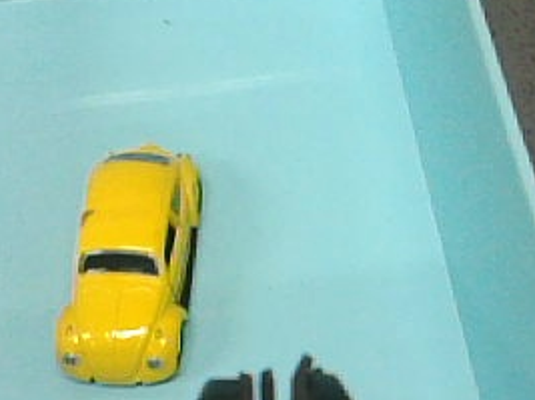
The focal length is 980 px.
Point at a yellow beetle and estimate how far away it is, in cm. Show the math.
Pixel: (119, 329)
Opposite edges: (111, 382), (147, 145)
Size in pixels = sqrt((147 - 111)^2 + (382 - 145)^2) = 240 px
Physical size: about 9.5 cm
Distance from the camera = focal length * physical size / size in pixels = 980 * 9.5 / 240 = 38.8 cm
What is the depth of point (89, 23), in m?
0.48
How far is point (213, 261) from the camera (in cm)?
40.3
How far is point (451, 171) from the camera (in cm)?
37.9
